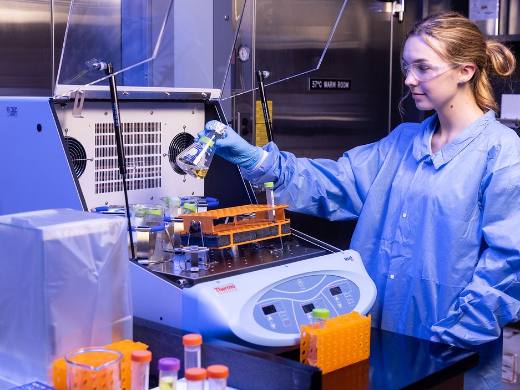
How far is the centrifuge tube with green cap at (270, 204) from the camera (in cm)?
184.9
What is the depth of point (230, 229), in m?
1.68
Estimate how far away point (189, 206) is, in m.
1.80
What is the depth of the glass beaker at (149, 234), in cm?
160.2
